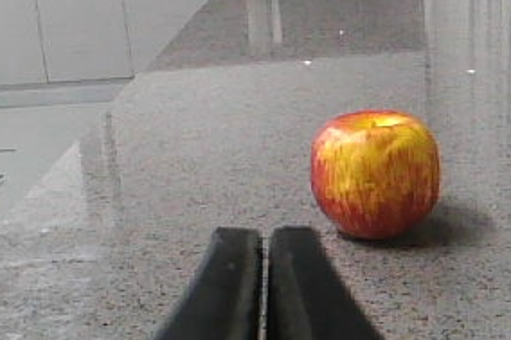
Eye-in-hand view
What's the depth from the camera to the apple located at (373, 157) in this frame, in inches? 18.4 in.
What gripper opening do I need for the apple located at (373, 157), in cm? 6.9 cm.
